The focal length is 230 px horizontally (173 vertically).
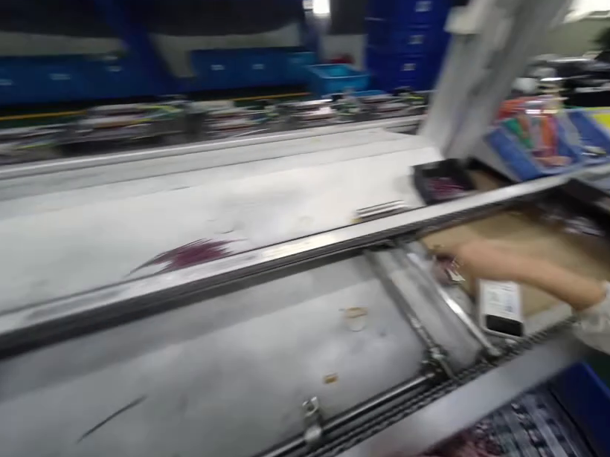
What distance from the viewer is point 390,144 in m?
0.582

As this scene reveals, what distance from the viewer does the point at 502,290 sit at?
1.238 feet

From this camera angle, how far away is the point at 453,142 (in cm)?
55.6

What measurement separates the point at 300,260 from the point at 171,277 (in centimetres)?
20.5

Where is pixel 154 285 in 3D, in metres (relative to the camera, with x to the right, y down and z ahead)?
(-0.226, 0.116, 0.427)

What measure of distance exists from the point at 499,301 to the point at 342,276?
0.299 m

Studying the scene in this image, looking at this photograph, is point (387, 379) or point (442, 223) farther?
point (442, 223)

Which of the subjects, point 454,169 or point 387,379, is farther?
point 454,169

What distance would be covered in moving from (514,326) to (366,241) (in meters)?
0.316

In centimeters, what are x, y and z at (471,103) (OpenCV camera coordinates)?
(41.0, -41.3, 48.8)

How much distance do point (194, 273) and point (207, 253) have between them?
0.253 feet

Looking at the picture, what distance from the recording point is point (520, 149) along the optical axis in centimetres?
48.1

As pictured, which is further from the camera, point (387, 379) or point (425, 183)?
point (425, 183)

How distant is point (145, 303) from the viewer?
438mm

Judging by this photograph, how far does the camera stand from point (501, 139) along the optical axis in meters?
0.511

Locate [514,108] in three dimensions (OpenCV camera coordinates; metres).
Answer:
(0.578, -0.443, 0.520)

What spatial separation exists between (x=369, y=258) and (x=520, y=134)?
0.607m

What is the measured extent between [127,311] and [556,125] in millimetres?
1125

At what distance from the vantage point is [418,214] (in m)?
0.438

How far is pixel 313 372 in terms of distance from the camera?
0.393 m

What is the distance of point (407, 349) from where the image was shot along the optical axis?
1.238ft
